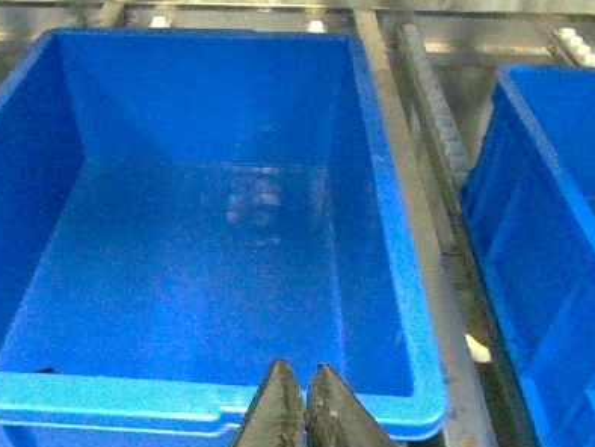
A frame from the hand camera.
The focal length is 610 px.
At what distance from the camera does the spot at [271, 225] appear? Report lengths in mm. Digits only.
Answer: 688
Which of the two, the spot at [293, 408] or the spot at [542, 348], is further from the camera?
Answer: spot at [542, 348]
Need depth of the spot at [334, 189] from the camera. Report lengths in mm. Digits only.
Answer: 699
